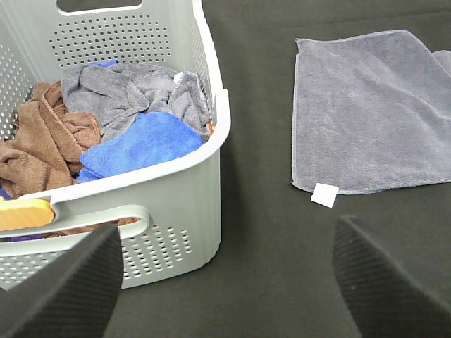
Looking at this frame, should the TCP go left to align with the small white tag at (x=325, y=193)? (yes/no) no
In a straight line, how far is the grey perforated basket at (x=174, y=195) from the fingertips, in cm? 13.3 centimeters
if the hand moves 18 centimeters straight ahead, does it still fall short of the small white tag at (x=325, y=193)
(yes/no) yes
